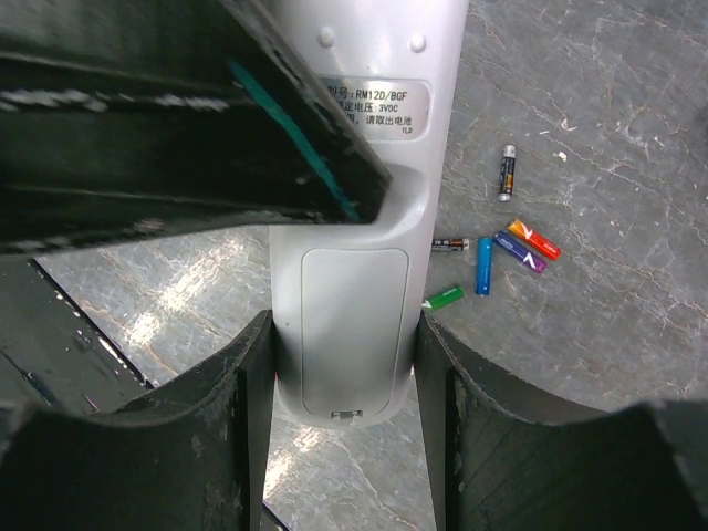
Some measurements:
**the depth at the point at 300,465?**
0.327 m

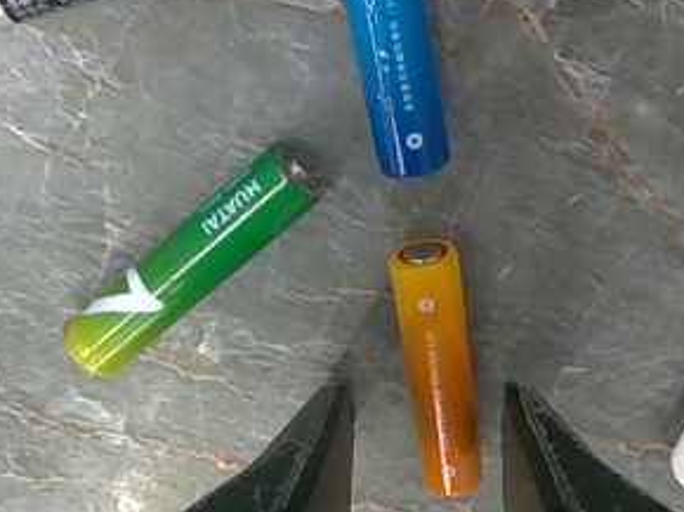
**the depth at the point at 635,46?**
0.127 m

